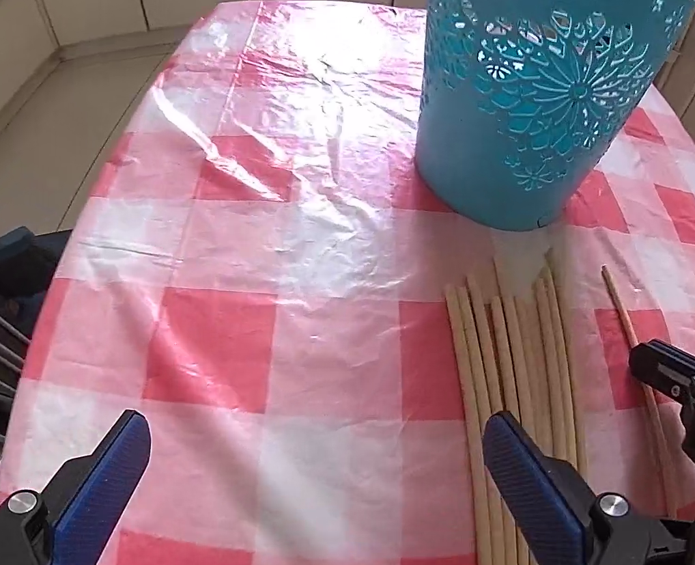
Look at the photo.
Depth of the spot at pixel (647, 342) from the viewer?
=> About 17 cm
how far is it the spot at pixel (647, 342) to the spot at pixel (28, 89)
=> About 156 cm
From where this photo was taken, how far away is the spot at pixel (591, 455)?
=> About 16 cm
How far does the camera sit from the spot at pixel (28, 89)?
=> About 96 cm
Need the farther of the spot at pixel (560, 264) and the spot at pixel (562, 13) from the camera.
=> The spot at pixel (560, 264)
Distance between the spot at pixel (562, 13) and the spot at pixel (137, 126) please
=> About 26 cm
Estimate, in the real 3D scene, the distance from the spot at pixel (205, 293) to the spot at pixel (560, 264).
=> About 19 cm
Distance of the spot at pixel (205, 293) from the lens?
=> About 19 cm
